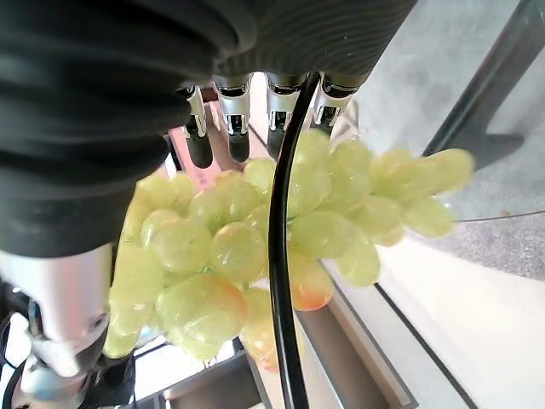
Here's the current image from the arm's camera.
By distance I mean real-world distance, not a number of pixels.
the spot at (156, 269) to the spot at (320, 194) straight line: 78 mm.
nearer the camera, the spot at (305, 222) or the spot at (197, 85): The spot at (197, 85).
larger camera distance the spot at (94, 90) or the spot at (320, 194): The spot at (320, 194).
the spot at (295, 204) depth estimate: 108 mm.
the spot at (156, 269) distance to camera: 117 mm.
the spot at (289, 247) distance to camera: 114 mm.
